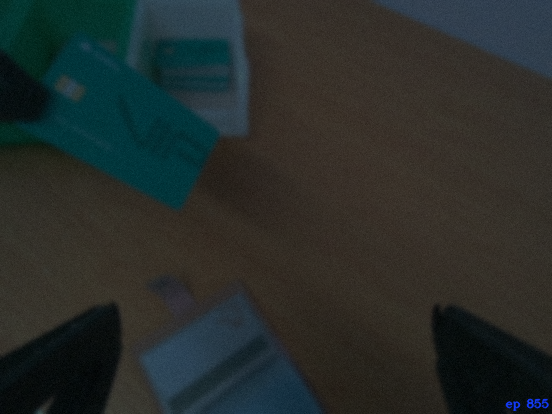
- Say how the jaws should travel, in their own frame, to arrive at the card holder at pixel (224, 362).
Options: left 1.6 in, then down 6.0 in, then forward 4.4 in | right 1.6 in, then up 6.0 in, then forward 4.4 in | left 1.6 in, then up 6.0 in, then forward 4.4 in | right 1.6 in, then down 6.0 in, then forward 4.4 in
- left 1.6 in, then down 6.0 in, then forward 4.4 in
